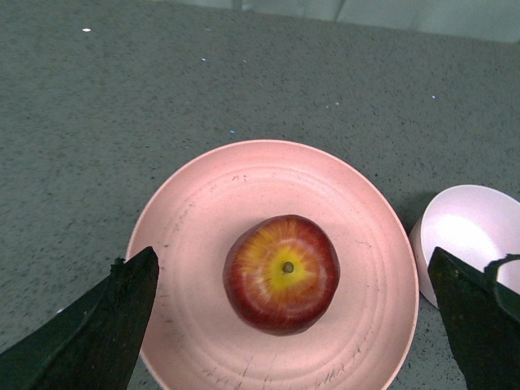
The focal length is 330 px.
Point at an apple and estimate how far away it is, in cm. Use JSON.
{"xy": [280, 275], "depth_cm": 19.8}
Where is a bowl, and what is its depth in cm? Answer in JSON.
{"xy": [472, 219], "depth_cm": 30.6}
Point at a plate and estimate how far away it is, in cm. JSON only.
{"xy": [199, 347], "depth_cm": 23.9}
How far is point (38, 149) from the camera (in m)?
0.30
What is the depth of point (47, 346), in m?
0.06
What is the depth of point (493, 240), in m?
0.30
